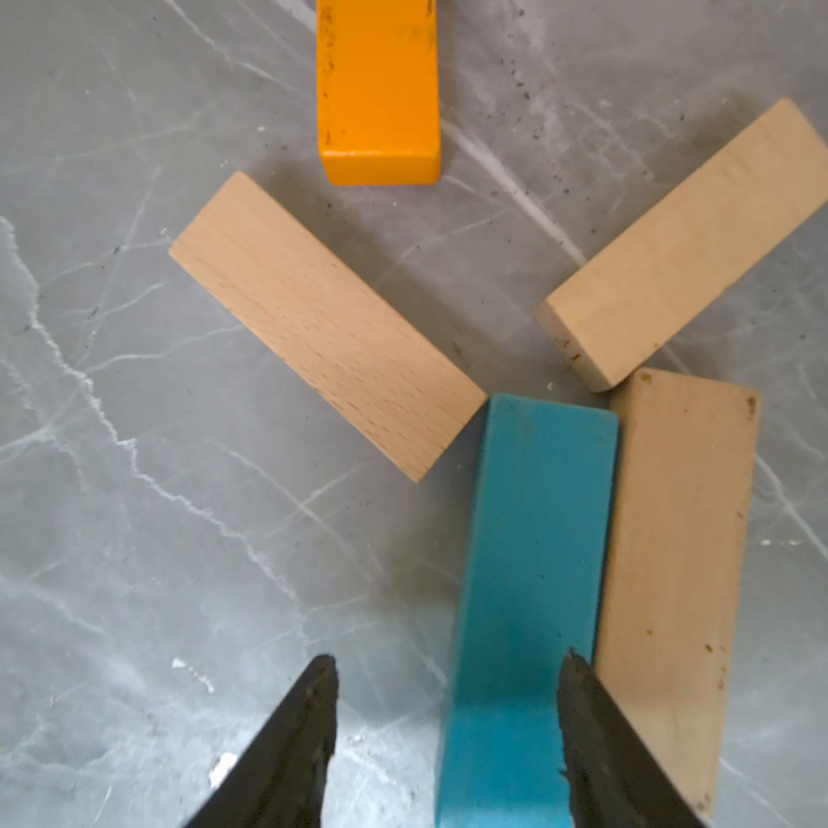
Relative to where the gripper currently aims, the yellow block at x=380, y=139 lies 1.4 cm left and 9.3 cm up.
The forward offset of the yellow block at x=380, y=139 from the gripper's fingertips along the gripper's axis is 6.1 cm.
